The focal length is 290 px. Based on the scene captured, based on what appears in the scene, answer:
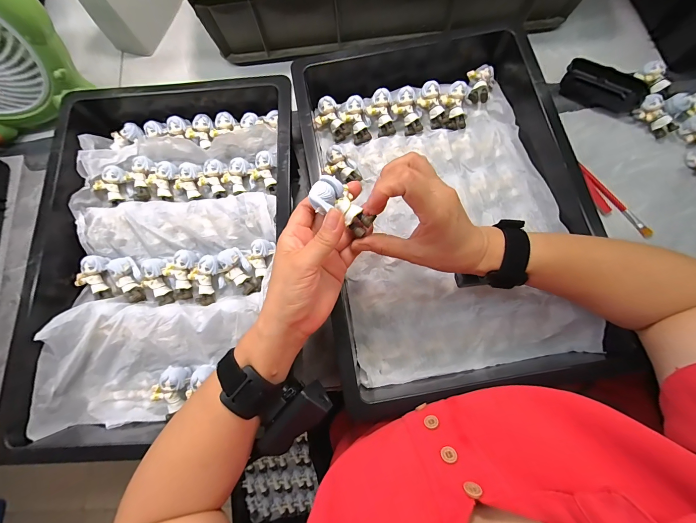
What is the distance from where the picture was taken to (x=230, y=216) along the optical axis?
37.7 cm

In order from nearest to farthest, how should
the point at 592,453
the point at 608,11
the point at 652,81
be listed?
the point at 592,453 → the point at 652,81 → the point at 608,11

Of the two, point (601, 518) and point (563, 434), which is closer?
point (601, 518)

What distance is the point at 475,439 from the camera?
0.22 meters

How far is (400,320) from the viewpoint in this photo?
1.196ft

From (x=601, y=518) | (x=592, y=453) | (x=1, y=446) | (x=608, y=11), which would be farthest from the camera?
(x=608, y=11)

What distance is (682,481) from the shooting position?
152 mm

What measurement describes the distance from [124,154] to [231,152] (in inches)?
5.96

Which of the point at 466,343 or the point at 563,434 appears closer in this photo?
the point at 563,434

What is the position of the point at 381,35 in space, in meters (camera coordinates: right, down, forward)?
(0.055, -0.376, 0.490)

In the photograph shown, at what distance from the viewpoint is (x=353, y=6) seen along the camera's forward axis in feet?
1.43

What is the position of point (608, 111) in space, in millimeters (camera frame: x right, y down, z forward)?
(401, -231, 453)

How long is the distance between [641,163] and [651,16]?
22.9cm

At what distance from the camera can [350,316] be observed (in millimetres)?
373

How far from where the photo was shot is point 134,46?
498 millimetres

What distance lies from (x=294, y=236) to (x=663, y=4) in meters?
0.63

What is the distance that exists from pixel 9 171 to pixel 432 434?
0.71m

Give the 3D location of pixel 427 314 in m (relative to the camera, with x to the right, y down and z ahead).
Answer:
(0.099, 0.065, 0.364)

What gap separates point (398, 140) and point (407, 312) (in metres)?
0.25

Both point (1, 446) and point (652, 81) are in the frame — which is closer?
point (1, 446)

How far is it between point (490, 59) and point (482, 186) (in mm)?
198

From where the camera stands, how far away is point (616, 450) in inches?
7.01

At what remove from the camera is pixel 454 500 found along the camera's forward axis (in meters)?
0.19
